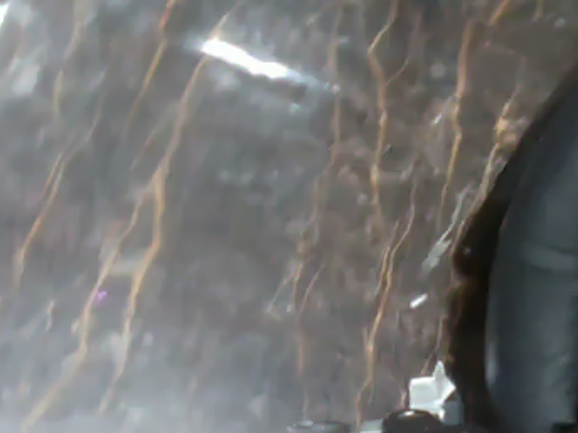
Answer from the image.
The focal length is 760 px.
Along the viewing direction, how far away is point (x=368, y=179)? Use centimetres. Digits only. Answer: 33.6
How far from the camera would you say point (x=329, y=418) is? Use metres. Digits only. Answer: 0.295
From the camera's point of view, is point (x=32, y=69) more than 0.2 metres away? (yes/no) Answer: Yes.
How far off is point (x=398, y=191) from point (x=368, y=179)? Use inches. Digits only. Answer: 0.6
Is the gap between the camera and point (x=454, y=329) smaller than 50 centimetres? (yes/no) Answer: Yes.
